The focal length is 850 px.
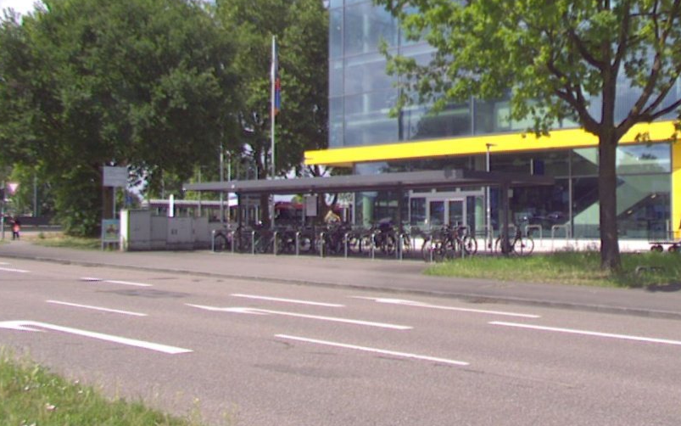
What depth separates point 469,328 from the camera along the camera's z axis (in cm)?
1189

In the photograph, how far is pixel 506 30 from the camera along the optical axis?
1852cm

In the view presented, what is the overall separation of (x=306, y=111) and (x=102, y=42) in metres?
31.4

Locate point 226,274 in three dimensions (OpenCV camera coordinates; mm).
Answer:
(-3105, 1646, 23823)

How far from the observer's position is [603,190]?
20.6 metres

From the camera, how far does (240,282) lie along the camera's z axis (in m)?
22.6

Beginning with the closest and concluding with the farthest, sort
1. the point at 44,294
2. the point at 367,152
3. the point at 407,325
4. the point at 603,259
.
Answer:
the point at 407,325
the point at 44,294
the point at 603,259
the point at 367,152

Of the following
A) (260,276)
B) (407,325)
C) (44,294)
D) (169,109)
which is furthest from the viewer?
(169,109)

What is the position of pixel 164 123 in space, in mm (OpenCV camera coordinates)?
(-6819, -3422, 33814)

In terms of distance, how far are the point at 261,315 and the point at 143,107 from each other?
74.7 ft

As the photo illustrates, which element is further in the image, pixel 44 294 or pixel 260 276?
pixel 260 276

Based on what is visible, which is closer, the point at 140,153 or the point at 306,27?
the point at 140,153

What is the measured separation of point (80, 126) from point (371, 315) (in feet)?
77.6

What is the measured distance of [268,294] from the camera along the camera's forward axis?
59.2 ft

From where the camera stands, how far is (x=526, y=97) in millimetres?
19734

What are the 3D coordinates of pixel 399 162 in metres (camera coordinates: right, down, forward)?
(3.35, -2.76, 47.86)

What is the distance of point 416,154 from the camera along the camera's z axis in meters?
45.4

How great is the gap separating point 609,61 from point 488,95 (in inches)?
124

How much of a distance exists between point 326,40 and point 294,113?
23.5 feet

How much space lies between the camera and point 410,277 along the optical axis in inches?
866

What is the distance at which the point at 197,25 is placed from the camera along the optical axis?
1374 inches

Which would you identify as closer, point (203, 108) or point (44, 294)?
point (44, 294)

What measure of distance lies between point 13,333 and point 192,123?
961 inches
